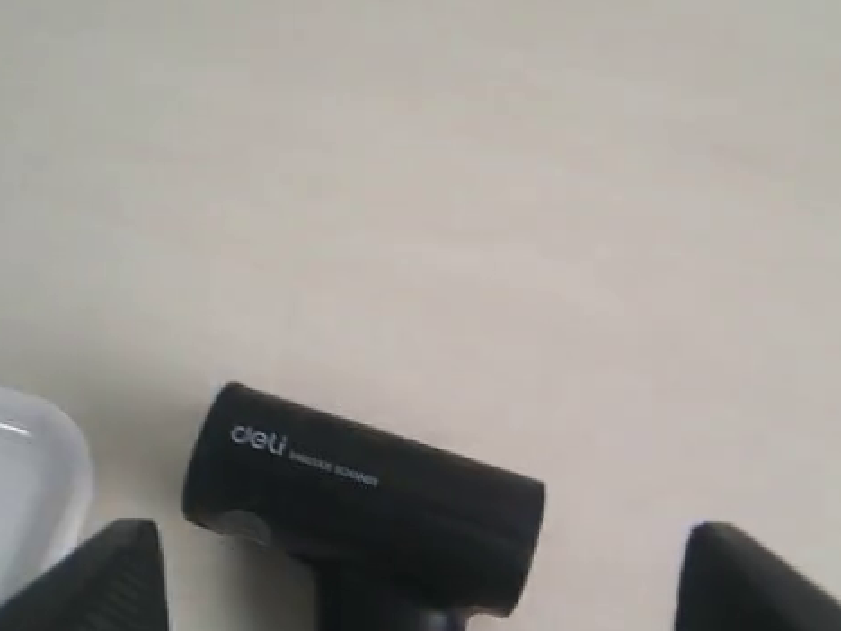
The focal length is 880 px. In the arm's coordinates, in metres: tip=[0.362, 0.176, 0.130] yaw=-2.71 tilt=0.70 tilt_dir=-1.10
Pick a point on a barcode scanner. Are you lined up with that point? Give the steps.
Barcode scanner: at (416, 536)
Spot straight below the gripper: (423, 617)
Offset right in the image ≈ -0.002 m
Offset up in the image ≈ 0.017 m
Image right, in the arm's axes = (cos(yaw), sin(yaw)) = (cos(-2.71), sin(-2.71)) = (-0.908, -0.418)
Image up, in the arm's axes = (-sin(yaw), cos(yaw)) = (0.418, -0.908)
Move = offset right · image right + offset up · image up = -0.002 · (-0.908, -0.418) + 0.017 · (0.418, -0.908) = (0.009, -0.015) m
New position = tip + move = (0.362, 0.176) + (0.009, -0.015) = (0.371, 0.161) m
Length of the move = √(0.009² + (-0.015)²) = 0.017 m
Lined up (within 0.02 m)? 0.017 < 0.02, so yes
